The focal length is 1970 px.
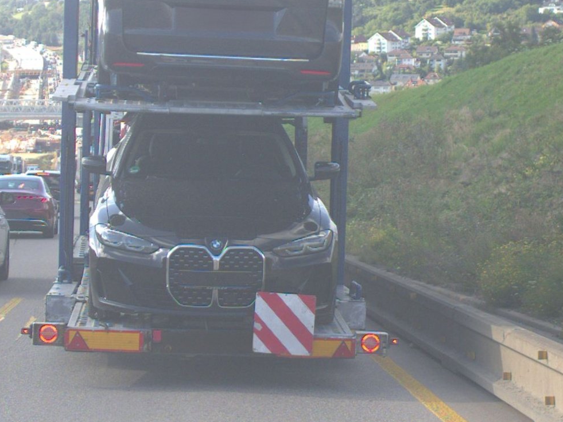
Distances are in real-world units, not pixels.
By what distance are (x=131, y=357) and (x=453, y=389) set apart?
246 centimetres

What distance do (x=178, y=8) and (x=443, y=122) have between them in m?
57.1

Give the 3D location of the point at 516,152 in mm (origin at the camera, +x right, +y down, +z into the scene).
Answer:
(6348, -1560, 53487)

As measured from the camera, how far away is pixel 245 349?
1379 centimetres

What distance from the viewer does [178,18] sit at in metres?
14.1

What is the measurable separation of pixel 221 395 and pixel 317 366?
0.77 metres

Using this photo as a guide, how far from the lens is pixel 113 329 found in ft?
45.8

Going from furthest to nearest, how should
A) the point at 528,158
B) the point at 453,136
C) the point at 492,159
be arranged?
1. the point at 453,136
2. the point at 492,159
3. the point at 528,158

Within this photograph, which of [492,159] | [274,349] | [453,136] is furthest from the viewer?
[453,136]

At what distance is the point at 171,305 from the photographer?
13788 mm

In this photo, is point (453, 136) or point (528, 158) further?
point (453, 136)

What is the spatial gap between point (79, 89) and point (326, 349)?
11.7 ft

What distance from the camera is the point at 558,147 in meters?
49.7

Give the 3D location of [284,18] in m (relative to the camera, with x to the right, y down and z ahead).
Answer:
(0.02, -1.38, 14.14)

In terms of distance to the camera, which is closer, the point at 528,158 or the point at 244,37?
the point at 244,37

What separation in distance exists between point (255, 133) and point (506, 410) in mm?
3527

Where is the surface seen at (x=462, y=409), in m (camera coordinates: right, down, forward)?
(1.22, 1.33, 13.32)

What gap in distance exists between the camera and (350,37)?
14.2m

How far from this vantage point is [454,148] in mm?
58009

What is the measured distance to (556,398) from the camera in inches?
486

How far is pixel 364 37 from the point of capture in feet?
46.9

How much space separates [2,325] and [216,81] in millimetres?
6222

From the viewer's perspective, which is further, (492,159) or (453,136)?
(453,136)
